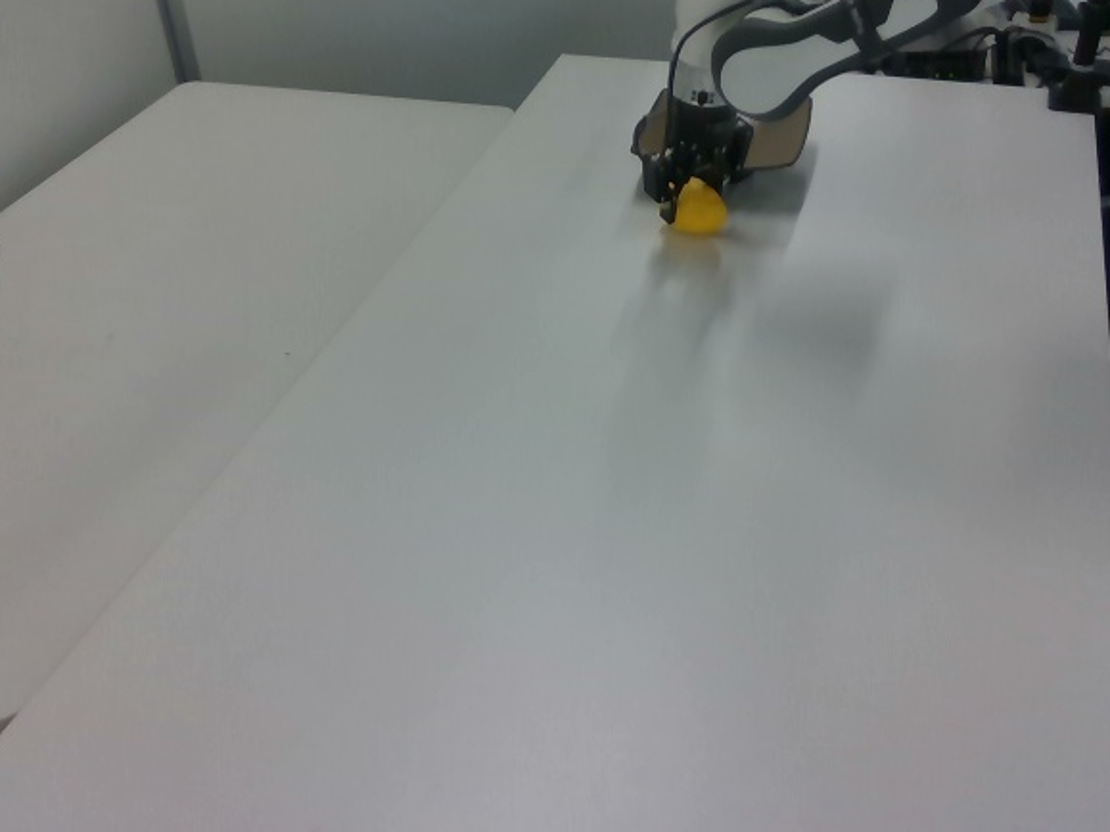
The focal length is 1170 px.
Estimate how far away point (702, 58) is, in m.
1.221
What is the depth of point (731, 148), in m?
1.399
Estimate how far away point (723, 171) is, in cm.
138.7
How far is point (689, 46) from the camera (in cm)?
122.4
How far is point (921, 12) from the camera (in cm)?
101.0
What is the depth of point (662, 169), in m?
1.327
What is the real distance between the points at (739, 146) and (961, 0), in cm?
40.0
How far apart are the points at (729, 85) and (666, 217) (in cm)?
29.2
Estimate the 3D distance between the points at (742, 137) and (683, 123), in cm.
10.6
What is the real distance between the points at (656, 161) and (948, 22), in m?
0.380
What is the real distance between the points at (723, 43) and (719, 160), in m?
0.253
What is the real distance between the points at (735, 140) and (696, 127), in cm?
10.1
